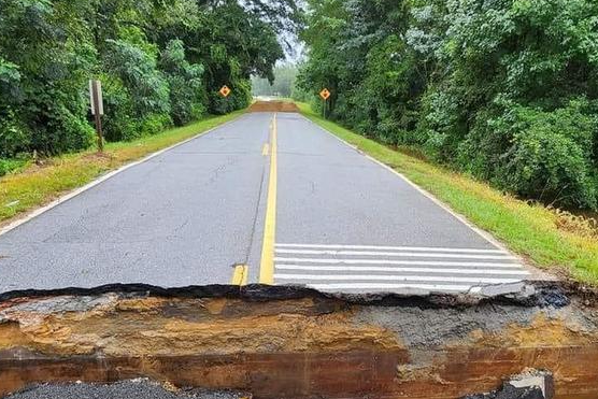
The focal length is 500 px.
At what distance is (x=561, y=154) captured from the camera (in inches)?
407

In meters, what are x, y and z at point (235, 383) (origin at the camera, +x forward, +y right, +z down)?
(4.27, -0.55, 1.58)

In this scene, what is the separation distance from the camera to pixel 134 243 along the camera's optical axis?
5864 millimetres

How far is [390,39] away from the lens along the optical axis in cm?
2574

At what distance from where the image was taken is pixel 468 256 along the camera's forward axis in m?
5.79

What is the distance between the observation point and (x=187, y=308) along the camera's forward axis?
14.4ft

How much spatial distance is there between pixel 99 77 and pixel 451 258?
1557cm

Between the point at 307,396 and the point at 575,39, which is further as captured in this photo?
the point at 575,39

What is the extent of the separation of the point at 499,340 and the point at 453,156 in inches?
472

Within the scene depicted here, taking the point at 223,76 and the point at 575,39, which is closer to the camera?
the point at 575,39

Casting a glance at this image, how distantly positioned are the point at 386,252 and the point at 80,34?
12.0 meters

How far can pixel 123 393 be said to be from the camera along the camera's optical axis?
395 cm

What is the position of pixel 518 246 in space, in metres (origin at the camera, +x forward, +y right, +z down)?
(6.11, 2.78, 0.60)

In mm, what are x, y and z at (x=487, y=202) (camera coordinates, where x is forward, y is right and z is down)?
(8734, 3381, 57)

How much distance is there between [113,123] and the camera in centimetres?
1916

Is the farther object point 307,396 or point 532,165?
point 532,165

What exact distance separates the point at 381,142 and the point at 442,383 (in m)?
23.0

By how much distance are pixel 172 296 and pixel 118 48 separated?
1511 cm

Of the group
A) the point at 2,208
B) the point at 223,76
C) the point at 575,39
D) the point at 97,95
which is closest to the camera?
the point at 2,208

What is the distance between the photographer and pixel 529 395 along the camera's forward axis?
4.10 m

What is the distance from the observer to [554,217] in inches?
335

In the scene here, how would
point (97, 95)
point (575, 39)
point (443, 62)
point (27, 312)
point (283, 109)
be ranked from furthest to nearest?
point (283, 109) > point (443, 62) > point (97, 95) > point (575, 39) > point (27, 312)

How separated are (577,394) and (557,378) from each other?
0.25 meters
